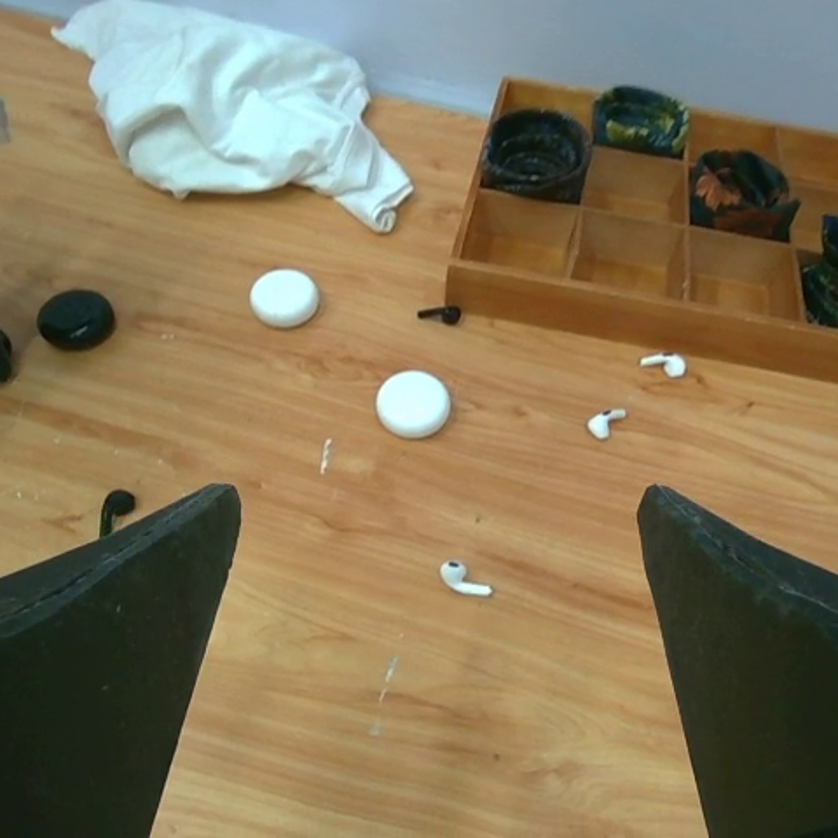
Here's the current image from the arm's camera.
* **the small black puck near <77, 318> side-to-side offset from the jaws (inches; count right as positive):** -10
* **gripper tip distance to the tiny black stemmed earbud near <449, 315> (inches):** 15
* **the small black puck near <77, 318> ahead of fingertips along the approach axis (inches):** 11
